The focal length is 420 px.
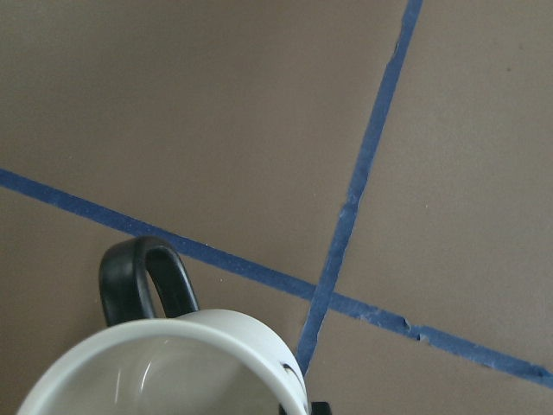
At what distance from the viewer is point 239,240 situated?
245mm

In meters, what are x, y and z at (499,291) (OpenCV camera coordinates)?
(0.110, 0.049, 0.246)

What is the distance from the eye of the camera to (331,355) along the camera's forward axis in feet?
0.763

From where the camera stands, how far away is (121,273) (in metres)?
0.140

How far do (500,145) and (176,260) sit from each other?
20.9cm

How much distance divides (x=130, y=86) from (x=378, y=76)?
15.9 centimetres

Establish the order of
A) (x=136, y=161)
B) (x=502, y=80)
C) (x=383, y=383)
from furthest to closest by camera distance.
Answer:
(x=502, y=80), (x=136, y=161), (x=383, y=383)

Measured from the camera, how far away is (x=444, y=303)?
0.242 meters

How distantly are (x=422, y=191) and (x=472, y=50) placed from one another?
10.9 cm

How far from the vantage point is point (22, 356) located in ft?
0.758

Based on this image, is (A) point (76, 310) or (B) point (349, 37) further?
(B) point (349, 37)

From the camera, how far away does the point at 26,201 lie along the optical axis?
0.247 metres

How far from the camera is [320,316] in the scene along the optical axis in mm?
239

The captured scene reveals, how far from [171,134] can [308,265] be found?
0.382 feet

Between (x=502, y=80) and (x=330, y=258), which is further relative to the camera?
(x=502, y=80)

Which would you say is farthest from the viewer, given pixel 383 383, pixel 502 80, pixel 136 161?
pixel 502 80

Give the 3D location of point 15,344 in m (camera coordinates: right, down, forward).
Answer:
(-0.164, 0.076, 0.231)

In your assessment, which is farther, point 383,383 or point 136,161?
point 136,161

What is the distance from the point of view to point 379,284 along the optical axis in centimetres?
24.3

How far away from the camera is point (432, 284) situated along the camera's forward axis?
24.5 centimetres

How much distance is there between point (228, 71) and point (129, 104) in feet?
0.215

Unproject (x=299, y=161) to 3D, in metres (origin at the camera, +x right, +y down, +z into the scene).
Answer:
(-0.008, -0.029, 0.260)

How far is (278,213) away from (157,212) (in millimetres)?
71
